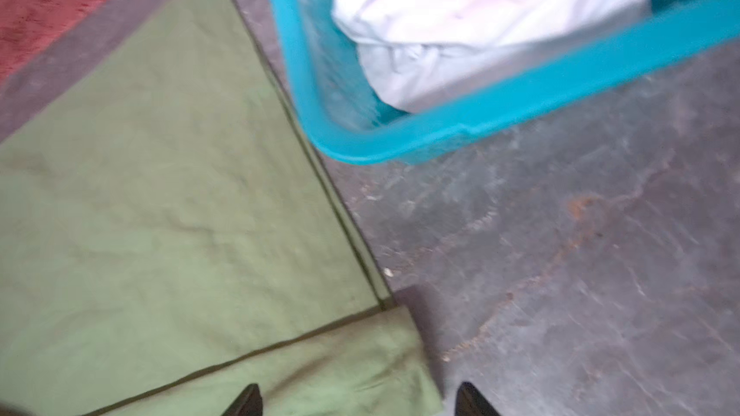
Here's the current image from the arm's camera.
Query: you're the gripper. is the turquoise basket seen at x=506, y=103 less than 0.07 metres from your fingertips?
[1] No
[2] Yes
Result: 1
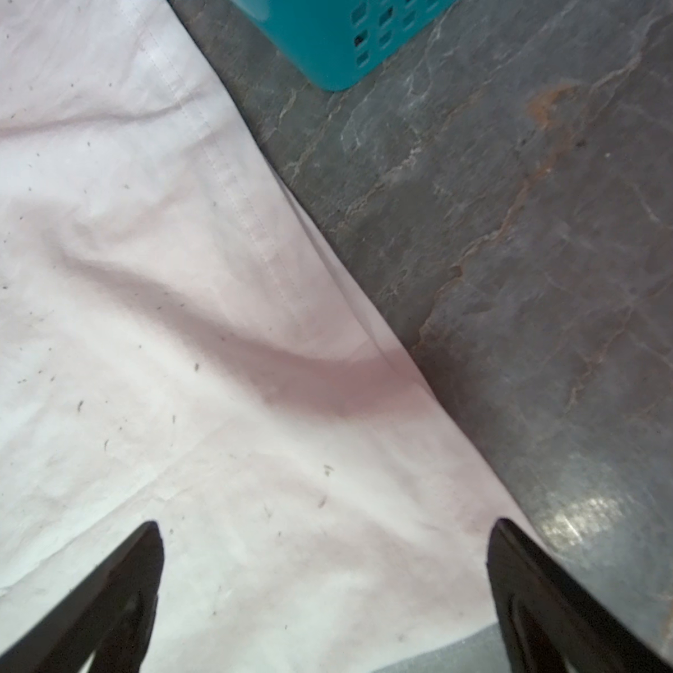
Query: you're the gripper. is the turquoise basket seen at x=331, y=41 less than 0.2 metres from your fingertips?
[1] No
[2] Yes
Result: 2
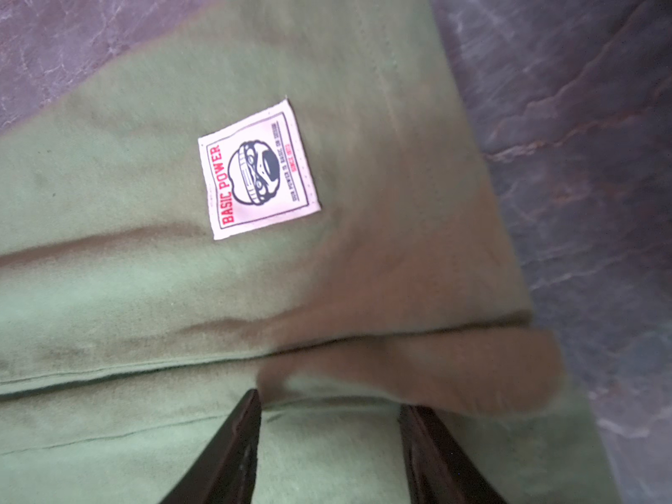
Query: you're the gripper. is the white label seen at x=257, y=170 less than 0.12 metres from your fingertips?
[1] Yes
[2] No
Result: 1
